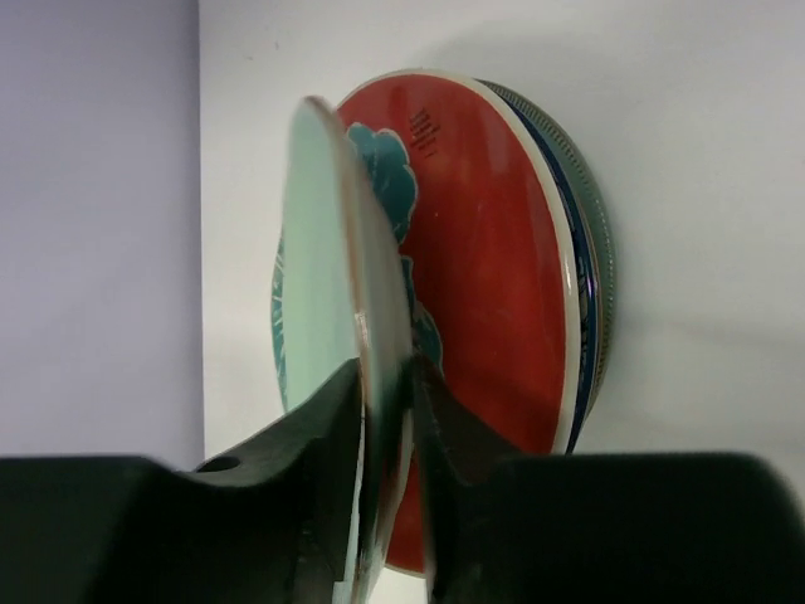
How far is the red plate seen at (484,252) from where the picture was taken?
around 17.1 cm
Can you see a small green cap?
nope
